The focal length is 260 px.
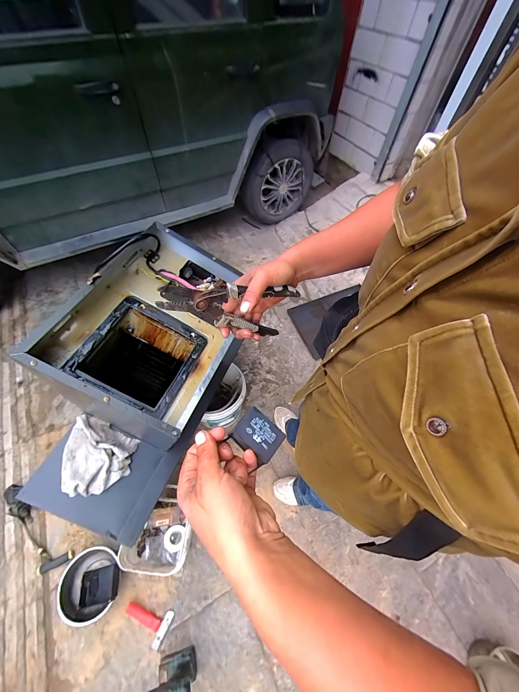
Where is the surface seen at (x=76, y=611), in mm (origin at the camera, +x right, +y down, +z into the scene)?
(-634, 920, 903)

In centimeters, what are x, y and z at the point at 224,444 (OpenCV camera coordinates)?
(-3.5, 9.8, 25.9)

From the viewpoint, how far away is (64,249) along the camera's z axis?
1.714 metres

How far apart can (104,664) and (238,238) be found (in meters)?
2.231

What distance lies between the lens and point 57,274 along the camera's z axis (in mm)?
1906

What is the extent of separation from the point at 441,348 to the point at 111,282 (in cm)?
61.7

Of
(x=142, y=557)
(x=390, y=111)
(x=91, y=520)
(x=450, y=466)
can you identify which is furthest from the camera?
(x=390, y=111)

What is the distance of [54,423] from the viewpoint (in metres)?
1.304

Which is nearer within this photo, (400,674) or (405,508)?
(400,674)

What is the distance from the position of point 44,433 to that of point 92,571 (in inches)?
26.53

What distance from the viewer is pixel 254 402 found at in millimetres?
1309

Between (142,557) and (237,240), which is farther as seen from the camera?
(237,240)

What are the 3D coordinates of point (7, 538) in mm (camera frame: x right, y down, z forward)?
(-1010, 773, 1046)

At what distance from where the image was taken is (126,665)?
86.0cm

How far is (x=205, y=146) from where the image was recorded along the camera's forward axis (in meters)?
1.590

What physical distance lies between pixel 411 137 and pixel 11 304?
9.562 feet

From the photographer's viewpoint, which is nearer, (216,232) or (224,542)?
(224,542)

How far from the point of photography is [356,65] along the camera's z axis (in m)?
1.420

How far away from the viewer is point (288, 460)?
116.4 centimetres

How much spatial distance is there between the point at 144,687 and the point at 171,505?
1.678 feet

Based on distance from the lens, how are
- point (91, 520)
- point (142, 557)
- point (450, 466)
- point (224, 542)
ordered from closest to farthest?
1. point (450, 466)
2. point (224, 542)
3. point (91, 520)
4. point (142, 557)

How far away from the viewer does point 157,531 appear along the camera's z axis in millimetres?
944

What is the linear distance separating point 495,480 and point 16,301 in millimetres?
2525
